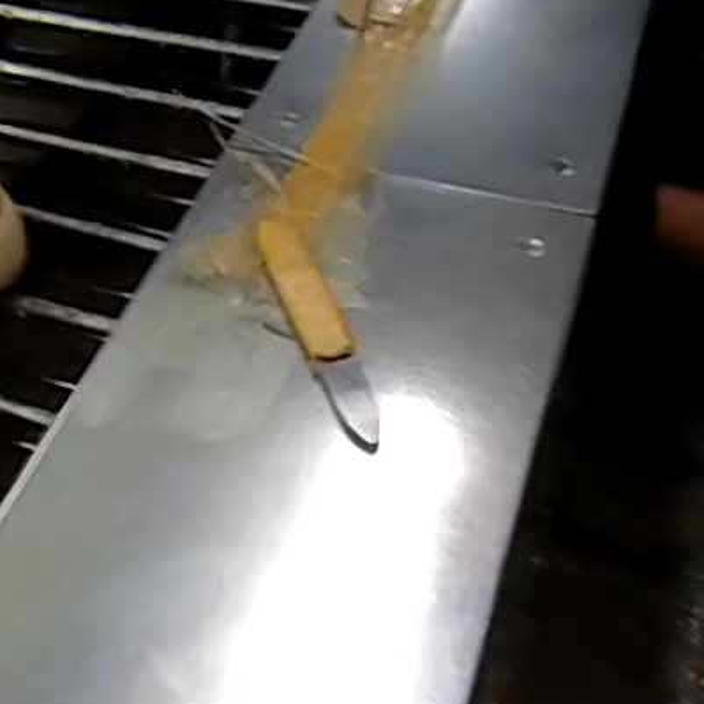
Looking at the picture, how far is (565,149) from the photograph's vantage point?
2.009ft

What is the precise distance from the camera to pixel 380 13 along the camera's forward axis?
0.71 metres

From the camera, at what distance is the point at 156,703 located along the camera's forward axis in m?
0.41

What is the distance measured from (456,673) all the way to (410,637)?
2.5 centimetres

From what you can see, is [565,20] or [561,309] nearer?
[561,309]

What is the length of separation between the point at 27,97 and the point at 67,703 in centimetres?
53.1

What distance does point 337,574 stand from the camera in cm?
44.6

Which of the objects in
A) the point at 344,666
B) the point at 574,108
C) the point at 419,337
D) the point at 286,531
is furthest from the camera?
the point at 574,108

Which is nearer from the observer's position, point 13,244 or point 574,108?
point 13,244

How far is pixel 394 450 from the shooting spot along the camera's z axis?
485 mm

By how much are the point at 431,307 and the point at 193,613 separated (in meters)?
0.21

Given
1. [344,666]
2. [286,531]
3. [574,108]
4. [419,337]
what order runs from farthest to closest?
[574,108] → [419,337] → [286,531] → [344,666]

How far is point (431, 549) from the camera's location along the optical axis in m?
0.45

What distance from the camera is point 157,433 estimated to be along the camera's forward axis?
0.50m

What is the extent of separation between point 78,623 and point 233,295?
0.659 ft

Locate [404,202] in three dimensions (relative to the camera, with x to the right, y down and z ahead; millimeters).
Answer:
(32, -91, 595)

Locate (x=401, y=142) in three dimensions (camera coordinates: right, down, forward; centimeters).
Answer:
(3.2, -13.6, 63.5)

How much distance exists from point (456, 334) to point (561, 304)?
6.4 centimetres

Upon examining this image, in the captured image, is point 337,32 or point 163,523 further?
point 337,32

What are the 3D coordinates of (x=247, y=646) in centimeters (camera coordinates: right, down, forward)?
(-4.5, 12.8, 42.6)

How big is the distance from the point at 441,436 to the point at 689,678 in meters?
0.80

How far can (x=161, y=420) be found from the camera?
1.649ft

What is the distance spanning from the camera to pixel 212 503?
47.2cm
